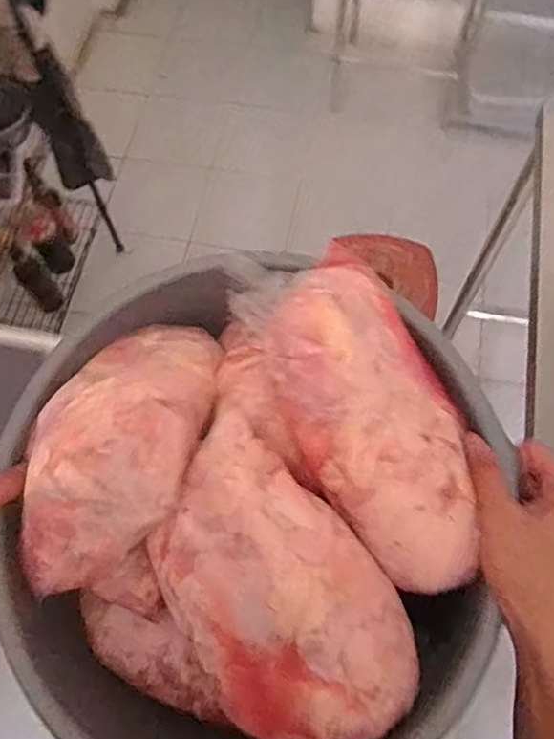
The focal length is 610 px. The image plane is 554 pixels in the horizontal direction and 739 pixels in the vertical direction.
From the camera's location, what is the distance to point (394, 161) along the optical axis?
6.514 feet

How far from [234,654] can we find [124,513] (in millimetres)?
111

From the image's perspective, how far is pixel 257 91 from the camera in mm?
2109

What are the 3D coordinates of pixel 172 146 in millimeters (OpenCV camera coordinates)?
(-352, -748, 2049)

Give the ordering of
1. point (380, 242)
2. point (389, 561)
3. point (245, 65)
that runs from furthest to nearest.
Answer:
point (245, 65) > point (380, 242) > point (389, 561)

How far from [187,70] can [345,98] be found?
1.957 ft

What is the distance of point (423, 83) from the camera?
2.024 m

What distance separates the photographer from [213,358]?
46.7 cm

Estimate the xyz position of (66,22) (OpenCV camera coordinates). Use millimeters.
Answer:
(-730, -1202, 2108)

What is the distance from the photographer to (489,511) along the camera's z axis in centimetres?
39.5

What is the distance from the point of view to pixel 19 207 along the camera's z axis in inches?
51.42

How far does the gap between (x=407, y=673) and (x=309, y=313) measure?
0.762 feet

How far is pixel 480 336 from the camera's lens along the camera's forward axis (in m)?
1.730

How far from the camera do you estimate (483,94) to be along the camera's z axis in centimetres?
191.3

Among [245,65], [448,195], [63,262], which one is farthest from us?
[245,65]

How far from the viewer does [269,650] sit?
14.40 inches

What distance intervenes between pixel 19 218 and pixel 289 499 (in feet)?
3.776

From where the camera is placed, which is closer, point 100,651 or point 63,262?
point 100,651

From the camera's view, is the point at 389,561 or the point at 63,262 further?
the point at 63,262

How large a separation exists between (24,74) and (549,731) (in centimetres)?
140.3

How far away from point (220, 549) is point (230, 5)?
238.6 centimetres

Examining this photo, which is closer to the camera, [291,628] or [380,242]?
[291,628]

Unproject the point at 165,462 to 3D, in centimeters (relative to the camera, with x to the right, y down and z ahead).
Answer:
(-7.0, 5.8, 38.1)
